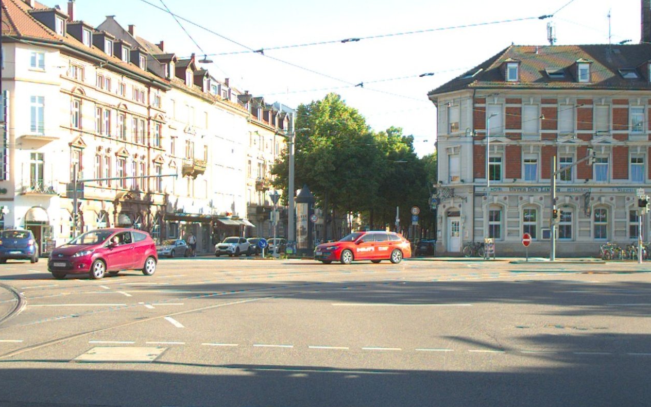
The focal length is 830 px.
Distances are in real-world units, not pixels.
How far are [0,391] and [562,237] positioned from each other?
181 feet

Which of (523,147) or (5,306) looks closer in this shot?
(5,306)

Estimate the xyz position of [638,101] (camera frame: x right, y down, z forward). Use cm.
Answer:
(2184, -679, 5910)

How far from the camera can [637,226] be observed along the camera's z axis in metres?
59.1

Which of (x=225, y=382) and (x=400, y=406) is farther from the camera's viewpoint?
(x=225, y=382)

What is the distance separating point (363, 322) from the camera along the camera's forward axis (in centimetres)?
1360

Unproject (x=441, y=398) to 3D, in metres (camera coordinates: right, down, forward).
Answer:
(1.07, 1.72, 7.68)

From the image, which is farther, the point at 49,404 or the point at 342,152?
the point at 342,152

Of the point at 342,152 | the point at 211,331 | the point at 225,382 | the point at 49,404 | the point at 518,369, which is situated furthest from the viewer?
the point at 342,152

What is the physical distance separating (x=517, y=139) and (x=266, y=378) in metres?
52.4

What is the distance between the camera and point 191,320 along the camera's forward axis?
1328 cm

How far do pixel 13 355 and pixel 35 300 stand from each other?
818 cm

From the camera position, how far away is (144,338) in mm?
11013

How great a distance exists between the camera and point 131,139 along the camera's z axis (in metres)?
69.8

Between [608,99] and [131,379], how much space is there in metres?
56.1

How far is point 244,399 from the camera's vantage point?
732 centimetres

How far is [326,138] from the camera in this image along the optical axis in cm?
7122

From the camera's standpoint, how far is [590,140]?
58672 millimetres

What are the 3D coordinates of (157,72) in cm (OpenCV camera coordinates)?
(-1553, -1152, 7660)

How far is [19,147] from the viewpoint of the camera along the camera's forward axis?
56635 mm

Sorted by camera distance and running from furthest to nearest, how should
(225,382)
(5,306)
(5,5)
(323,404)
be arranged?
(5,306), (225,382), (323,404), (5,5)

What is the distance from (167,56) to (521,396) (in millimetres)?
73770

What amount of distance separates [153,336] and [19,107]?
49840mm
